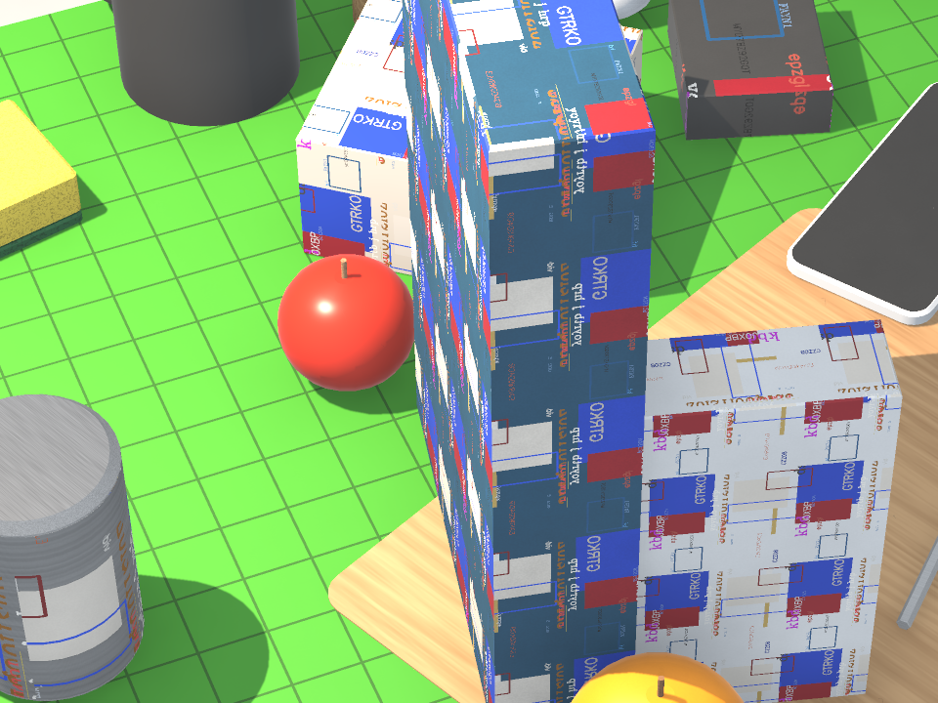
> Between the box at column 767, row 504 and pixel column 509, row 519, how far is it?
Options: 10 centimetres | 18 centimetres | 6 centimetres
10 centimetres
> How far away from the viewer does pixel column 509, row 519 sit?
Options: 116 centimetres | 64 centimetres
116 centimetres
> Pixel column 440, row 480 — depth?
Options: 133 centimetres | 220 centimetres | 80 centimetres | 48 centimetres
133 centimetres
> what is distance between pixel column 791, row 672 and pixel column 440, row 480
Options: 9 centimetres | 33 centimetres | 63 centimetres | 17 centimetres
17 centimetres
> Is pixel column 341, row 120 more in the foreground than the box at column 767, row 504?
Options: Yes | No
No
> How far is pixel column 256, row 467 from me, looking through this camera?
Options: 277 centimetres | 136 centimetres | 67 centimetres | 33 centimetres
136 centimetres
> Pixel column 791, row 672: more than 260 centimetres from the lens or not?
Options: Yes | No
No
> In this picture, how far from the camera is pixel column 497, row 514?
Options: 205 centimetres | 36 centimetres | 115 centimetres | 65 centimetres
115 centimetres
